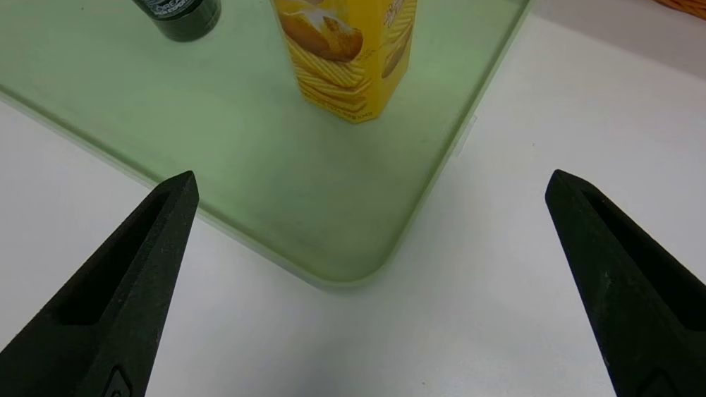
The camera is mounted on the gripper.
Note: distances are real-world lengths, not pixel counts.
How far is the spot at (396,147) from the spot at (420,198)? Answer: 3.7 cm
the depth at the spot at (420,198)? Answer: 28.0 cm
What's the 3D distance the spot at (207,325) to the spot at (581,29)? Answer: 30.5 cm
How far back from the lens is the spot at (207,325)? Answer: 26.8 cm
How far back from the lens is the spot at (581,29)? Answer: 30.9 cm
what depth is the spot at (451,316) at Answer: 26.3 cm
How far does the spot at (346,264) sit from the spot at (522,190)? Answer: 11.5 cm
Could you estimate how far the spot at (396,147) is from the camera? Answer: 29.1 cm
